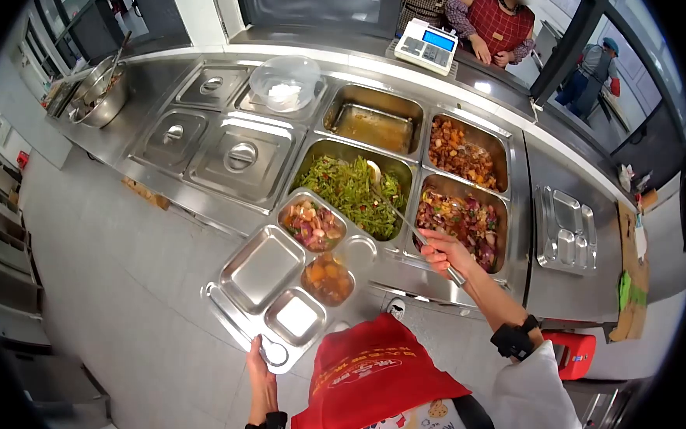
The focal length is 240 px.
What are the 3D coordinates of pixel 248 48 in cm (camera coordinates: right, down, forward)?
(-42.5, -74.6, 82.8)

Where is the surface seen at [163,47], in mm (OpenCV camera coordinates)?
(-1075, -985, 851)

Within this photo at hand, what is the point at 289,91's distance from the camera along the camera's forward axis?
28.62 inches

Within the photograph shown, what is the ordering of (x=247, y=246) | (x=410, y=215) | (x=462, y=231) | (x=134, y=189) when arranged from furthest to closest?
1. (x=134, y=189)
2. (x=462, y=231)
3. (x=410, y=215)
4. (x=247, y=246)

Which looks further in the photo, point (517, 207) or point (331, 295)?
point (517, 207)

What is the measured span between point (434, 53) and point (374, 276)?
746 mm

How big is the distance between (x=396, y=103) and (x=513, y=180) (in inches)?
19.71

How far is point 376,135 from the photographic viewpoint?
0.788m

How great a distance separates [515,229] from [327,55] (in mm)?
920

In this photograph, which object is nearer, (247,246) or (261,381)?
(261,381)

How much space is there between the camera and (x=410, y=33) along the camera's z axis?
0.666 metres

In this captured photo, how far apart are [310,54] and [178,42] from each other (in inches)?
32.51

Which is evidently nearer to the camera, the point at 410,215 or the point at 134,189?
the point at 410,215

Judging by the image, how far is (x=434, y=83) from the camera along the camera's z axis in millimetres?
775

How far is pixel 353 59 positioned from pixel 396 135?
0.347 meters

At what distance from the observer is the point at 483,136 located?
768 millimetres

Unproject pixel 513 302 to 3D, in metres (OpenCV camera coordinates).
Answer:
(0.293, 0.157, 0.314)

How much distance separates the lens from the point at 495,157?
771 mm

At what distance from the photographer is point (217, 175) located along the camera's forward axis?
0.631 m

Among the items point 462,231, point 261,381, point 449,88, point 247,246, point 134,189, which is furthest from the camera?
point 134,189

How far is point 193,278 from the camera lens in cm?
138.1

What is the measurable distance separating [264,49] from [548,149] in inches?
50.99

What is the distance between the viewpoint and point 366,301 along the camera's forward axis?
4.041 ft
